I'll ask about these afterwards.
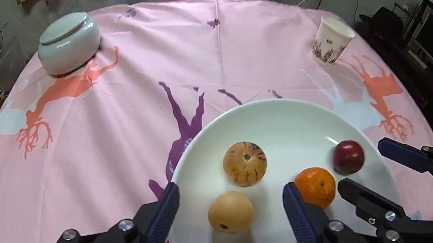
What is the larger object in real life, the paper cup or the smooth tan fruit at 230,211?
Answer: The paper cup.
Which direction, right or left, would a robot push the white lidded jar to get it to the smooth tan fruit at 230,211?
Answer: Right.
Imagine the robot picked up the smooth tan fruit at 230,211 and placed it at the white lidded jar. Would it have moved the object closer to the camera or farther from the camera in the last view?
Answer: Farther.
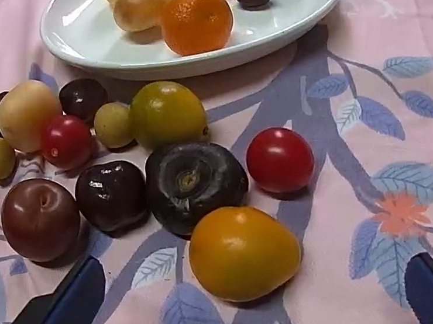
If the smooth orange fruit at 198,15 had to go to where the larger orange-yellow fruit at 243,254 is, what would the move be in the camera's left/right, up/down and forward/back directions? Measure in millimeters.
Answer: 32 mm right, 123 mm down, 88 mm back.
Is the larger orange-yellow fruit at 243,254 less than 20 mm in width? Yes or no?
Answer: No.
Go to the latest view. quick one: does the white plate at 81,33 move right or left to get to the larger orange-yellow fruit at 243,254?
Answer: Right.
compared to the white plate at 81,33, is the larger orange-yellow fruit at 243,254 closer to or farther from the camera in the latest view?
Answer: Closer.
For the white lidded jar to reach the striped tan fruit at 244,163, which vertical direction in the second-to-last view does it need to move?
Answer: Down.
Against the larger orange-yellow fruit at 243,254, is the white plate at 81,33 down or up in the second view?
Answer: Up.
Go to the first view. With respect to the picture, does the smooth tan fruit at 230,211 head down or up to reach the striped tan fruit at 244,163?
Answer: Up.
